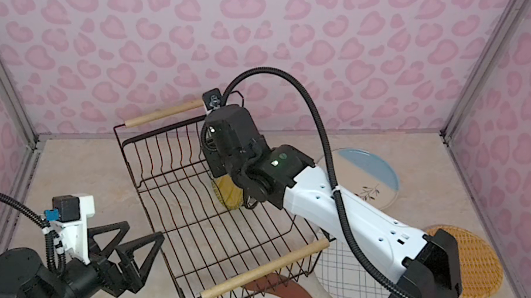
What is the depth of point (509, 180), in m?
1.039
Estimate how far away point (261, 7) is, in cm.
98.8
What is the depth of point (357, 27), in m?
1.024
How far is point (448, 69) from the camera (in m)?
1.113
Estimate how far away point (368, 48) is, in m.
1.070
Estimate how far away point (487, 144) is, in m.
1.114
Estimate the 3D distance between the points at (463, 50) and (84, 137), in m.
1.010
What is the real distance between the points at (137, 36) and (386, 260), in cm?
77.1
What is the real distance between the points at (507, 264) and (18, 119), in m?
1.275
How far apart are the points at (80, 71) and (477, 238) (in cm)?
102.3
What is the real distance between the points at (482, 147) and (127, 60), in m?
0.936
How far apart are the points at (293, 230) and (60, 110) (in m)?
0.708
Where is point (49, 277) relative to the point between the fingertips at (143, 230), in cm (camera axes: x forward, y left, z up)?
-12.7, 9.5, -4.1
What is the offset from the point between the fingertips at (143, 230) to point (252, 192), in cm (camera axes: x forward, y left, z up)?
-4.3, -16.2, 5.9
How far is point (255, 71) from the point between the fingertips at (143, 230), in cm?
29.8
